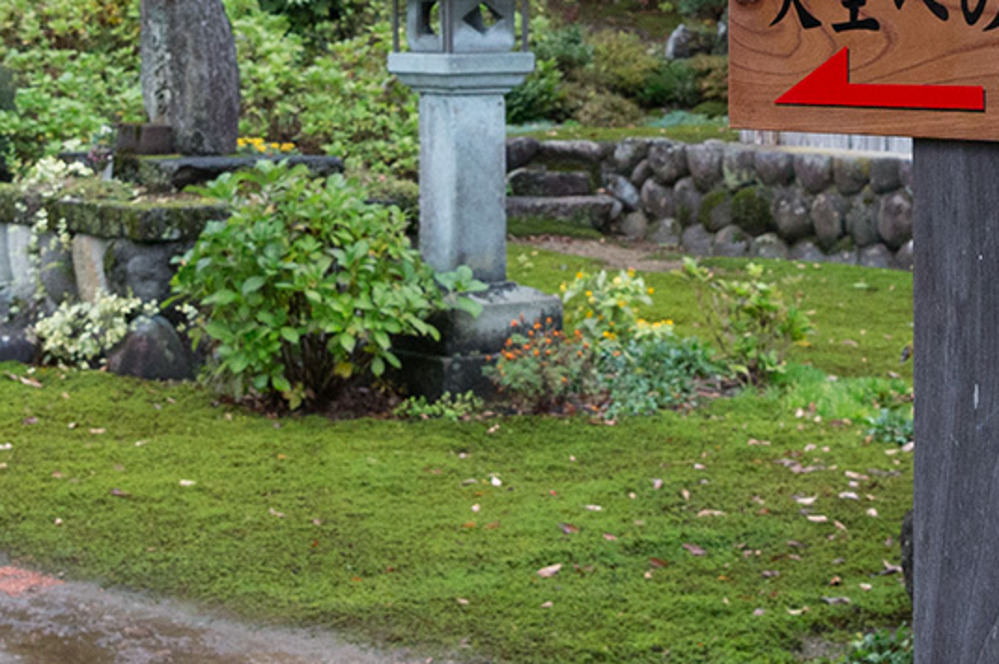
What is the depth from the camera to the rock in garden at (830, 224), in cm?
1104.7
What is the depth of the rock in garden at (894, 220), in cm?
1061.7
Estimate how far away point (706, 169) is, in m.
11.773
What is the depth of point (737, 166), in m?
11.594
